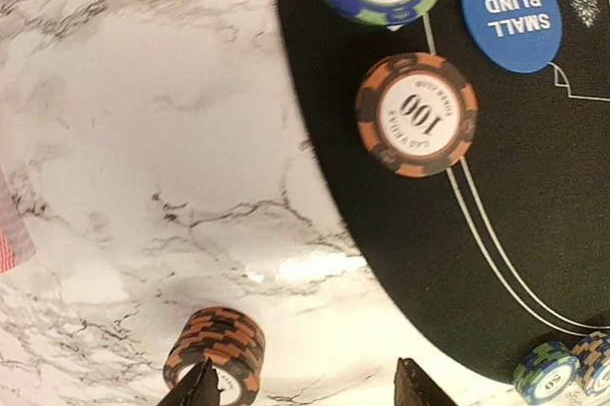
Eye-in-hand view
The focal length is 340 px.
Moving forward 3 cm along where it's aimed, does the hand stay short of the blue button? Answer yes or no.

Yes

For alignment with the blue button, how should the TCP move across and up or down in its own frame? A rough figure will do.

8 cm right and 11 cm up in the gripper's own frame.

